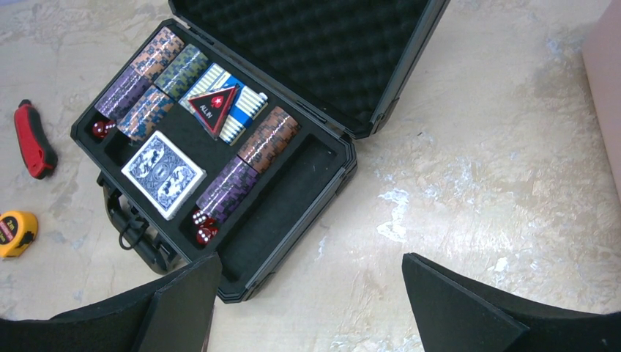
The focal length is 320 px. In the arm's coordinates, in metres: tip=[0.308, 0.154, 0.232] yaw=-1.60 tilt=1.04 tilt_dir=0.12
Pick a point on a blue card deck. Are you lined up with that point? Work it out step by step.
Blue card deck: pixel (167, 176)
Spot straight below the gripper: (360, 267)
Error right in the picture ≈ -0.208 m
Error up in the picture ≈ 0.100 m
Picture right, in the arm's axes = (cos(yaw), sin(yaw)) = (cos(-1.60), sin(-1.60)) = (-0.029, -1.000)
Picture up, in the arm's axes = (-sin(yaw), cos(yaw)) = (1.000, -0.029)
Move = error right × picture right + error up × picture up = -0.208 × (-0.029, -1.000) + 0.100 × (1.000, -0.029) = (0.106, 0.205) m
Goal = tip + move = (0.308, 0.154) + (0.106, 0.205) = (0.414, 0.359) m
Distance to move = √(0.106² + 0.205²) = 0.231 m
Lined up (within 0.02 m)? 0.231 ≥ 0.02, so no
